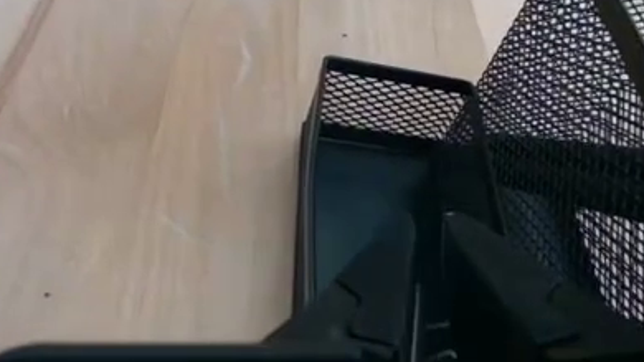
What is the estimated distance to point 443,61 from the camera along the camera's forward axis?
24.3 cm

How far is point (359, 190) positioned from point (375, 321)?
0.124 m

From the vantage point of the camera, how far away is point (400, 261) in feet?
0.266

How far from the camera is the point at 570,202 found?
0.365 ft

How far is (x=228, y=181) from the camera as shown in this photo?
7.12 inches

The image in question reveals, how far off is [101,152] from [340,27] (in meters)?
0.118

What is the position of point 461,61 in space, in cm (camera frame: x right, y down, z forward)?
(6.6, -5.6, 24.6)

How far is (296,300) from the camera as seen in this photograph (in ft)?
0.515

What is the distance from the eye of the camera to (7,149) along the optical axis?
0.170m

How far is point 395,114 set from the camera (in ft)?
0.624

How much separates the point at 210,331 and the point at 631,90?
120mm

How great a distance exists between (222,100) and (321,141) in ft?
0.130

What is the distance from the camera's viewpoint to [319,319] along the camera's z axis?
6.5 centimetres

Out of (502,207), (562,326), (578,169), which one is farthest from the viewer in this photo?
(502,207)

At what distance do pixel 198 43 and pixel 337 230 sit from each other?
0.096 metres

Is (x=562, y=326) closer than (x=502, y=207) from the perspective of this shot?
Yes

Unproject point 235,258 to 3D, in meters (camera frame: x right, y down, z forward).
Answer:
(-0.026, 0.023, 0.166)

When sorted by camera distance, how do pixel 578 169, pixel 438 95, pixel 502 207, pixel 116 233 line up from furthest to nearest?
pixel 438 95 → pixel 116 233 → pixel 502 207 → pixel 578 169

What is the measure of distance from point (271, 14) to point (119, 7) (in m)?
0.061

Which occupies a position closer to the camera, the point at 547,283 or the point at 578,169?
the point at 547,283

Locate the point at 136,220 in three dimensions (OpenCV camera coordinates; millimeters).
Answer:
(-55, 11, 166)

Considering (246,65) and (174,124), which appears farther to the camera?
(246,65)

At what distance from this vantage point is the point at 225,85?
204mm
